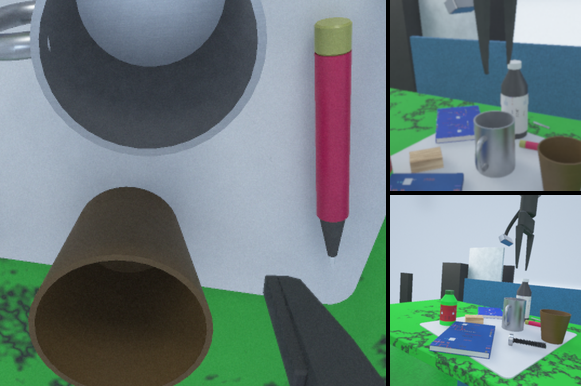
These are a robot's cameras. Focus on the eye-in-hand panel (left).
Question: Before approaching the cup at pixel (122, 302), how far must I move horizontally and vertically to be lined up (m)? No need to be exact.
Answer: right by 0.00 meters, down by 0.15 meters

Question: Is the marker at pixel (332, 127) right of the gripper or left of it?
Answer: right

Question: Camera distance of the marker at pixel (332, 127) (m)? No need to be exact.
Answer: 0.30 meters

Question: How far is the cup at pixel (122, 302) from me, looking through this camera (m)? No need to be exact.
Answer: 0.34 meters

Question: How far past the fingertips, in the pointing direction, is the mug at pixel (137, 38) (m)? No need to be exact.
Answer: 0.20 meters

